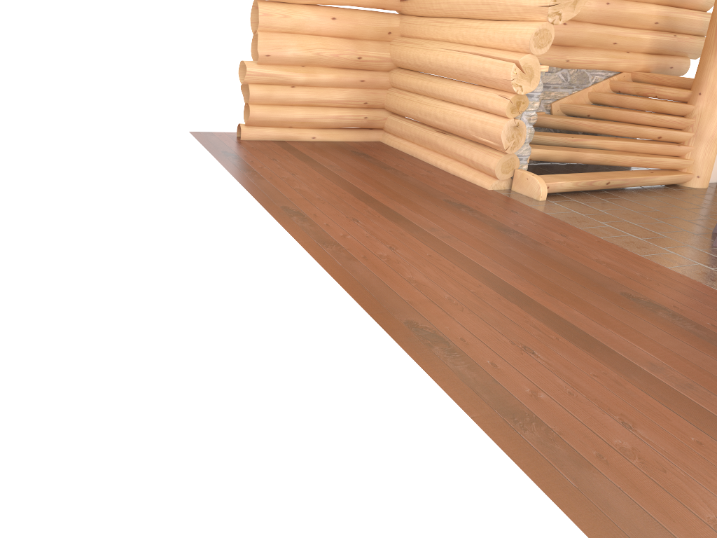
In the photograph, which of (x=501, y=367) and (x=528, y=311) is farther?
(x=528, y=311)

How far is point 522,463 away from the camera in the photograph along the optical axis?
2.84 m

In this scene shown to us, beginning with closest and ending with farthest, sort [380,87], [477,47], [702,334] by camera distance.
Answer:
[702,334] < [477,47] < [380,87]

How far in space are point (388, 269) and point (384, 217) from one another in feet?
4.63

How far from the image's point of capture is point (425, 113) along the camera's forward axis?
8969mm

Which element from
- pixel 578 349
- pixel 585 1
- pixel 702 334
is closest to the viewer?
pixel 578 349

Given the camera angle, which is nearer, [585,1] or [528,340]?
[528,340]

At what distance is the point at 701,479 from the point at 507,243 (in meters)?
3.21

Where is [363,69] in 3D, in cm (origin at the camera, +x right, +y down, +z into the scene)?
(8, -313, 973)

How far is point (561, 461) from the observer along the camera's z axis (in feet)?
9.42

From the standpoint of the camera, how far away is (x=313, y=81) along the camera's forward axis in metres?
9.42

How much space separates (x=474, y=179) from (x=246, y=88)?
3.83 metres

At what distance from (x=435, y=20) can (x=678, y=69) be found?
4128 millimetres

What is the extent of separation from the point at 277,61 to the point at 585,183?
4660mm

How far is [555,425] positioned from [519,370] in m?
0.53

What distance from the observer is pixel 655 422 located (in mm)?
3247

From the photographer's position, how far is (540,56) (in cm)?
874

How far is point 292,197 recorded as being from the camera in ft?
21.8

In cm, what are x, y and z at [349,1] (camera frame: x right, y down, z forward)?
(-13, -399, 925)

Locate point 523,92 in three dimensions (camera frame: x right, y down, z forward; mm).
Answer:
(1943, -2083, 7317)

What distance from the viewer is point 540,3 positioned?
22.4 ft

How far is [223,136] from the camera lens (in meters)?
9.47

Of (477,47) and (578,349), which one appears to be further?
(477,47)
